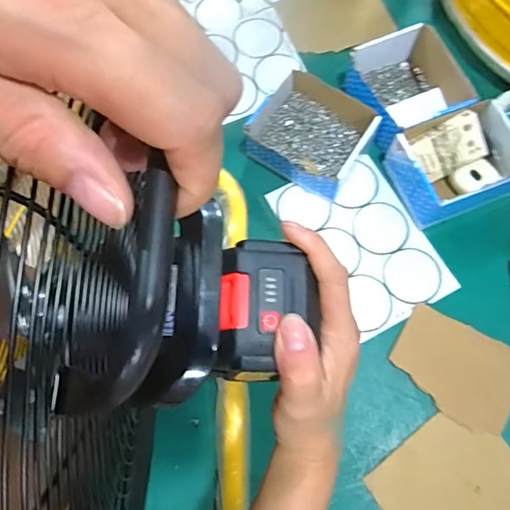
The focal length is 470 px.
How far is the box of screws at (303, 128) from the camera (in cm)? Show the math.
Opposite edges: (260, 105), (354, 161)
True size ≈ 13.7 cm
Apparent size = √((354 - 260)² + (161 - 105)²) = 109 px
Depth = focal length · true size / apparent size = 470 · 13.7 / 109 = 59.1 cm
